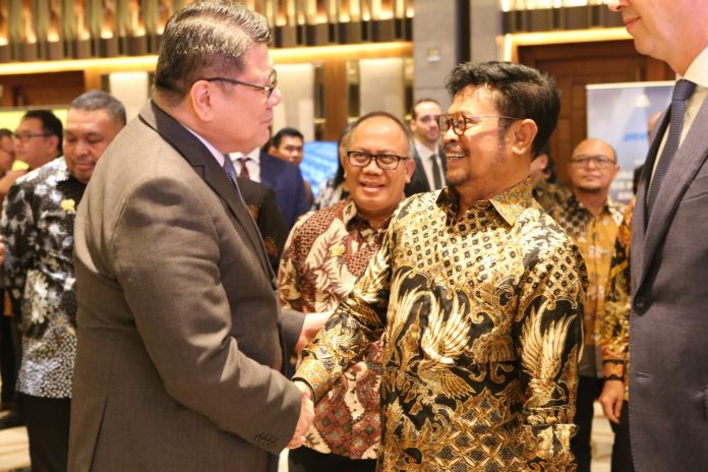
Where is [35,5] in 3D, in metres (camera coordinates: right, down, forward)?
(-3.72, -2.69, 9.48)

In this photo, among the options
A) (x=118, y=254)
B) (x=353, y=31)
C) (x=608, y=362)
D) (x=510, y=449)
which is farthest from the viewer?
(x=353, y=31)

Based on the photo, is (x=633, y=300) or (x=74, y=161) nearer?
(x=633, y=300)

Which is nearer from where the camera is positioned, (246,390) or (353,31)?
(246,390)

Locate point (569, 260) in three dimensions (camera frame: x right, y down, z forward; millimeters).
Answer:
(493, 57, 1858)

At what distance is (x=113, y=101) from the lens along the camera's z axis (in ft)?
10.5

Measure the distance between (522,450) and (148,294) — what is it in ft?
3.06

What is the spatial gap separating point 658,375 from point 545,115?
2.35 feet

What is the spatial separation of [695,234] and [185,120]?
1.09 meters

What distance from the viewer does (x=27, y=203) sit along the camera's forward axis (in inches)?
127

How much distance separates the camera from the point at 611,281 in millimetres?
2861

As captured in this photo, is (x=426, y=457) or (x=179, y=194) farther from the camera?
(x=426, y=457)

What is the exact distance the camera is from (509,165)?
2.03m

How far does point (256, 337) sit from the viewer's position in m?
1.78

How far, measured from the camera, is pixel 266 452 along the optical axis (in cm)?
187

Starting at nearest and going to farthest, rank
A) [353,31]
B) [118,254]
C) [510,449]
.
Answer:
1. [118,254]
2. [510,449]
3. [353,31]

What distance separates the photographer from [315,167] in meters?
8.18

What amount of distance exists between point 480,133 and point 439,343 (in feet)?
1.71

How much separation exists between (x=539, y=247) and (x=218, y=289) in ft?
2.45

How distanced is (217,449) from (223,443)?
0.02 meters

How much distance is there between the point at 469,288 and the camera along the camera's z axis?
1.91 m

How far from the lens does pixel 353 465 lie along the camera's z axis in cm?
264

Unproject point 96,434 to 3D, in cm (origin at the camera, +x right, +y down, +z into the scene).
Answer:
(-54, 41, 169)
